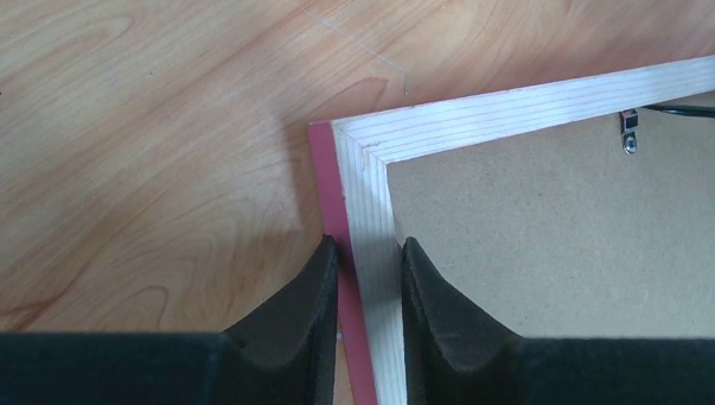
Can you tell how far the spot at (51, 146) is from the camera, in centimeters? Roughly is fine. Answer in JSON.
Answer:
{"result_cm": 12}
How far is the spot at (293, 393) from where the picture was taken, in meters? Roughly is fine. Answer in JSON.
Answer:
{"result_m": 0.05}
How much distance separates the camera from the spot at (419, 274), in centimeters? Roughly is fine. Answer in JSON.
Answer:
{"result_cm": 11}
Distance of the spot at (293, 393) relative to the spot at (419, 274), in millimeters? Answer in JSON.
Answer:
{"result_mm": 60}
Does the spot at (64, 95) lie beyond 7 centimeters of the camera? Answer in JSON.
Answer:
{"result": true}
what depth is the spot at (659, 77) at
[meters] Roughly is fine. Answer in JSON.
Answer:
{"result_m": 0.19}
